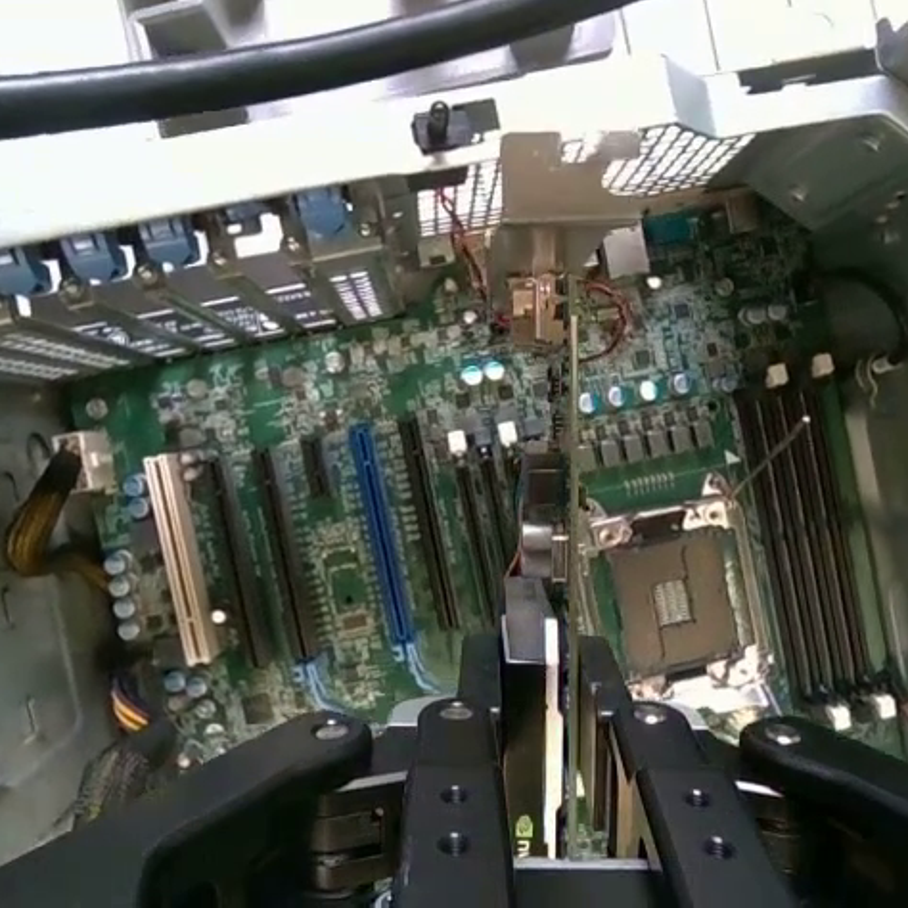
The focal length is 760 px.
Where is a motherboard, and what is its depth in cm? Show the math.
Pixel: (307, 523)
Edges: (109, 595), (841, 446)
Size in the image = √((841 - 109)² + (595 - 446)²) = 747 px
True size ≈ 31.5 cm
Depth = focal length · true size / size in the image = 760 · 31.5 / 747 = 32.0 cm
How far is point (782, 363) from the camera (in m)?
0.320
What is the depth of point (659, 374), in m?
0.322
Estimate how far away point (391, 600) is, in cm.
30.8
